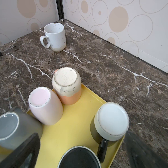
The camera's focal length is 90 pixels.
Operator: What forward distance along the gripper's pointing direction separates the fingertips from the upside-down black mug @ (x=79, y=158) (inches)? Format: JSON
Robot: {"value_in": 1.3}
